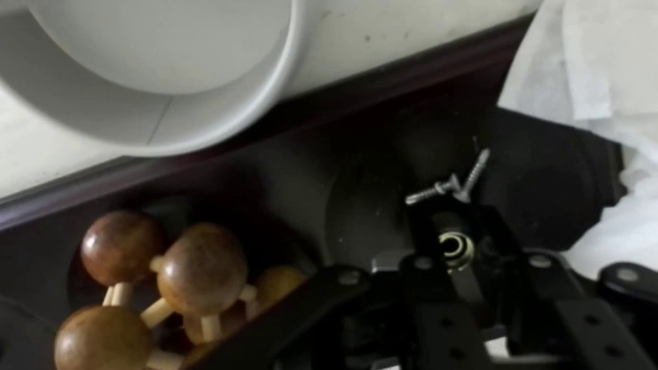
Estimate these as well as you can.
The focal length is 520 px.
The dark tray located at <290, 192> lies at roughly 16.9cm from the camera.
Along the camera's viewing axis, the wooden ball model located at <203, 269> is 13.9cm out.
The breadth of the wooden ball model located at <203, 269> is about 2.4cm.
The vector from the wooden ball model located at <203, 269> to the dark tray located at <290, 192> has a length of 4.0cm.
